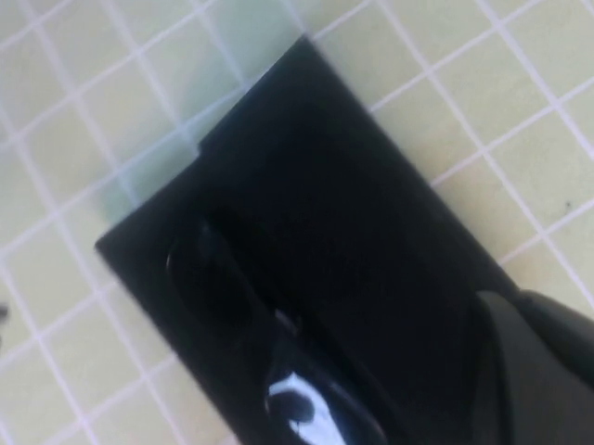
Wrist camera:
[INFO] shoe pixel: Shoe not found
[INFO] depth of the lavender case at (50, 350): Not in this picture
